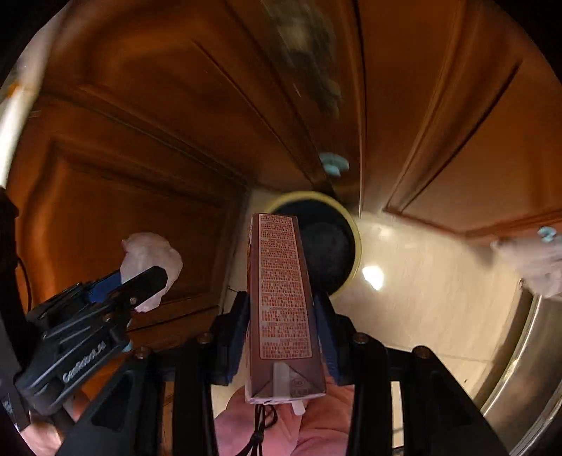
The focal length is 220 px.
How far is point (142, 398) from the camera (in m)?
0.043
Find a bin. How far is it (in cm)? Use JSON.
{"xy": [355, 239], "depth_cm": 38.9}
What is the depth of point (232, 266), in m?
0.717
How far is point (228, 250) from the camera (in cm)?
69.0
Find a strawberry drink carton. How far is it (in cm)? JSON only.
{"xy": [283, 291], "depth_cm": 12.4}
